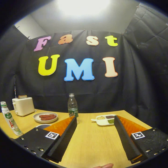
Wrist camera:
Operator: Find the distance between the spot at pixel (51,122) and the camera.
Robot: 42 centimeters
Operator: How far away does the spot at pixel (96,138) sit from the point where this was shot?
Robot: 25 centimeters
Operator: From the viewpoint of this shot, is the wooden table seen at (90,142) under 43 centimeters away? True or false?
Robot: true
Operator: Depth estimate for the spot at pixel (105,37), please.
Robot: 95 centimeters
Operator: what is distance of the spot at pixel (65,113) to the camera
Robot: 65 centimeters
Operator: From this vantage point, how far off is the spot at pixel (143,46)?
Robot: 57 centimeters
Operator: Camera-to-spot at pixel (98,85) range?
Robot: 87 centimeters
